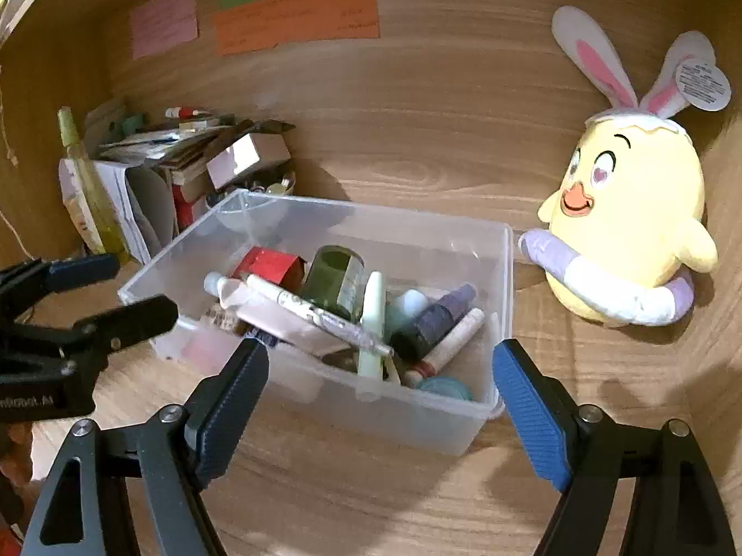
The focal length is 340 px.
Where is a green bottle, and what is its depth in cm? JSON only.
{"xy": [330, 287], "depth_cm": 25.1}
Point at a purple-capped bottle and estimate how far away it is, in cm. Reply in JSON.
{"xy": [413, 342], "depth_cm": 22.7}
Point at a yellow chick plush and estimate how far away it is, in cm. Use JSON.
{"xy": [624, 215], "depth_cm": 18.6}
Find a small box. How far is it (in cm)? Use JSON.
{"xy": [257, 150], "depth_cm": 33.0}
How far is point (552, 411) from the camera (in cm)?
7.3
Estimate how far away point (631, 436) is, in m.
0.061
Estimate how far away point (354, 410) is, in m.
0.174
